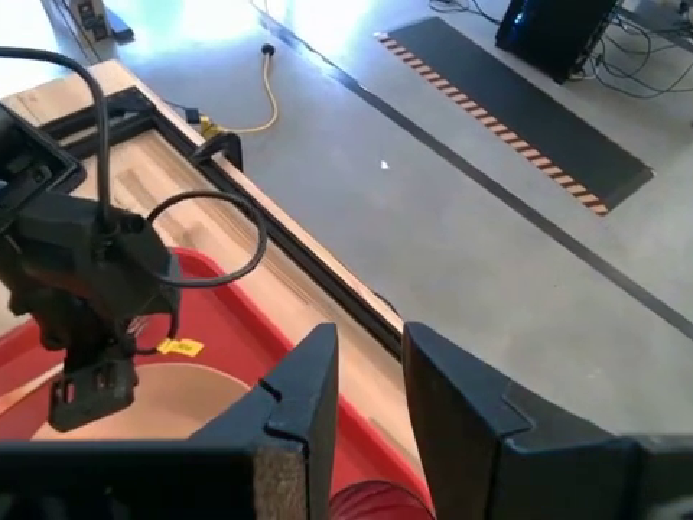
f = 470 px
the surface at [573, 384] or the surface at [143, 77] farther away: surface at [143, 77]
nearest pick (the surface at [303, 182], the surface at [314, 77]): surface at [303, 182]
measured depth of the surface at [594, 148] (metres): 2.22
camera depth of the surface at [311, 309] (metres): 0.57
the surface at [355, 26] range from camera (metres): 2.58
